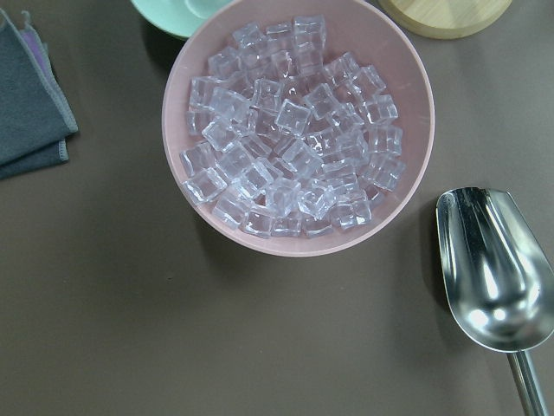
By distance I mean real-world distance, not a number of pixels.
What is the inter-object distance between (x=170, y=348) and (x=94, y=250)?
121 mm

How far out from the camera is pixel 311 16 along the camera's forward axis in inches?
12.72

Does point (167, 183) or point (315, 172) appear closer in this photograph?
point (315, 172)

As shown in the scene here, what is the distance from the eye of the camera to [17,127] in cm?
37.9

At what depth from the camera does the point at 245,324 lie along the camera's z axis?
15.30 inches

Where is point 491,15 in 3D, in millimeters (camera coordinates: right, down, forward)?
(203, -182, 380)

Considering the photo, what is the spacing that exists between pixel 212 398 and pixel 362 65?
13.36 inches

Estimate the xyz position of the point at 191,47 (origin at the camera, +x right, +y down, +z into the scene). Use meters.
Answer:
(-0.064, -0.119, 0.298)

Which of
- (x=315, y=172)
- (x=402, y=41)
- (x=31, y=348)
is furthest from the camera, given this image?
(x=31, y=348)

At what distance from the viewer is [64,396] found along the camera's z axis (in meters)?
0.387

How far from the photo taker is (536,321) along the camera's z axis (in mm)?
351

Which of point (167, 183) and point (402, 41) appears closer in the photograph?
point (402, 41)

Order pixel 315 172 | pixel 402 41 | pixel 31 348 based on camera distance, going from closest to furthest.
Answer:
pixel 402 41 → pixel 315 172 → pixel 31 348

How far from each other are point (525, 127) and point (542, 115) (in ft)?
0.066

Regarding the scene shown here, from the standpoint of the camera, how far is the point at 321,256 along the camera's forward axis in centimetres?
38.9

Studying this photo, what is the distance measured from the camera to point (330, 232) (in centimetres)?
32.5

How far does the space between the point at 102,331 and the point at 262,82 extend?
280mm

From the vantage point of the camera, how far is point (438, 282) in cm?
38.9

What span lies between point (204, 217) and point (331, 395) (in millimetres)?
225

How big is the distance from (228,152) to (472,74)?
0.838 feet

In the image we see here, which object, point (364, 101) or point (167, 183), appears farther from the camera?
point (167, 183)

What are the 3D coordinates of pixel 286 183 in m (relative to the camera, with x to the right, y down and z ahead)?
(0.007, -0.019, 0.328)

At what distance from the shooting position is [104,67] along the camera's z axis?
0.390 metres
